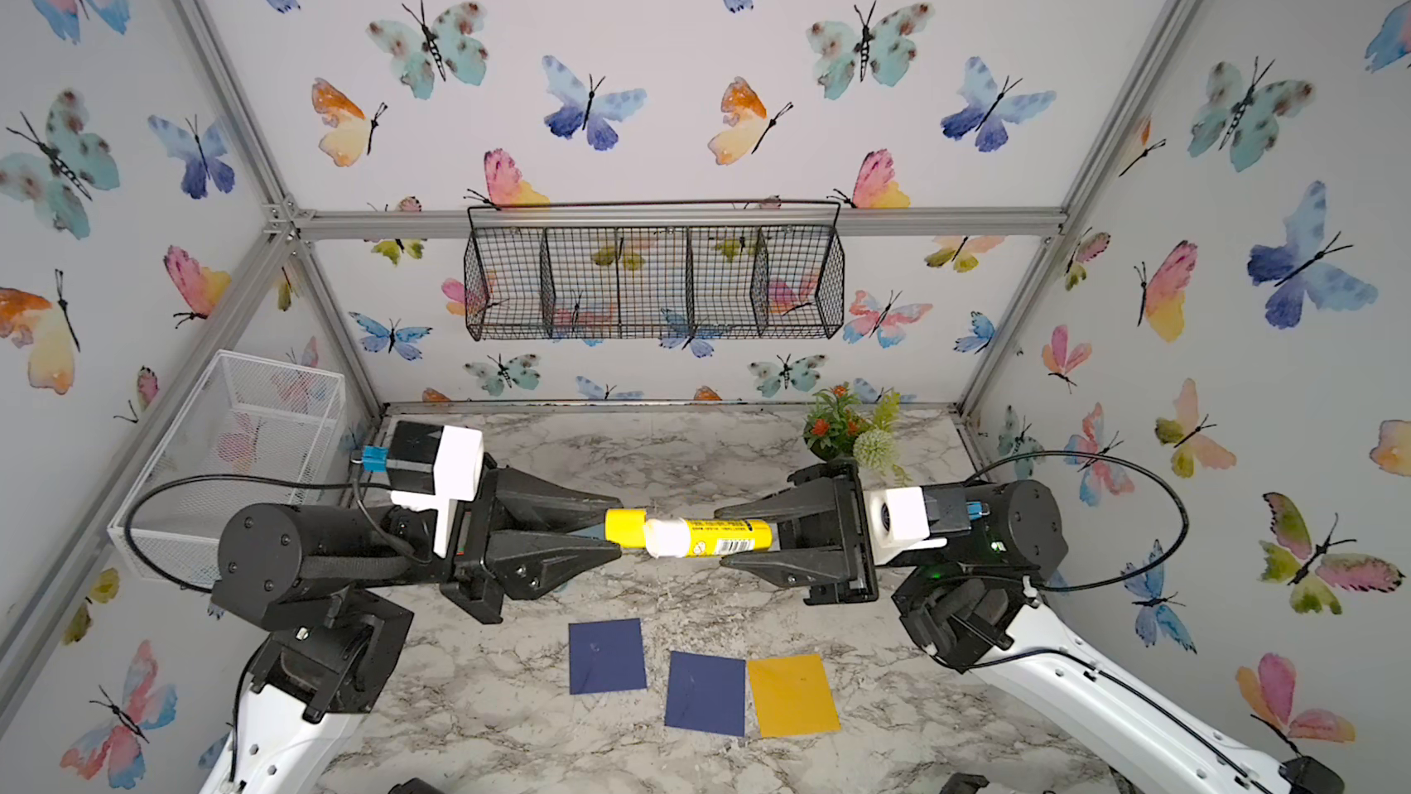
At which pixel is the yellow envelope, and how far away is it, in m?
(792, 695), 0.874 m
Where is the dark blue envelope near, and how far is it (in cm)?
(705, 694), 88.4 cm
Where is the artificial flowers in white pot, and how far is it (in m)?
(838, 425), 0.990 m
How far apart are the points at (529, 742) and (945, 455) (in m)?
0.881
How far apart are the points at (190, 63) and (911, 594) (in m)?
1.011
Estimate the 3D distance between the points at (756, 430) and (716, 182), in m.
0.472
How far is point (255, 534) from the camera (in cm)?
35.1
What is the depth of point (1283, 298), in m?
0.644
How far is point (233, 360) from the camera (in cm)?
76.0
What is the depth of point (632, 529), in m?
0.389
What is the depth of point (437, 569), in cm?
37.9
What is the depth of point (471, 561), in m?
0.374
